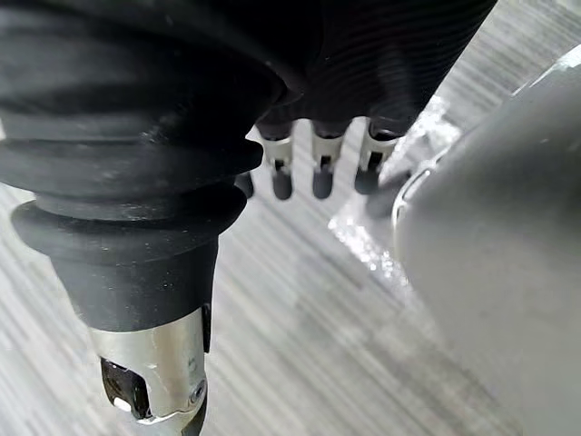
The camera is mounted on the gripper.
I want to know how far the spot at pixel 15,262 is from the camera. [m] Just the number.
0.878
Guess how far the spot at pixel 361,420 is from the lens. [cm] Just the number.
58.2
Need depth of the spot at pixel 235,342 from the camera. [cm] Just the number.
65.9
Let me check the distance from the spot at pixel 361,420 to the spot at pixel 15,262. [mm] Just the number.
1117
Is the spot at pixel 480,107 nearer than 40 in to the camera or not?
yes
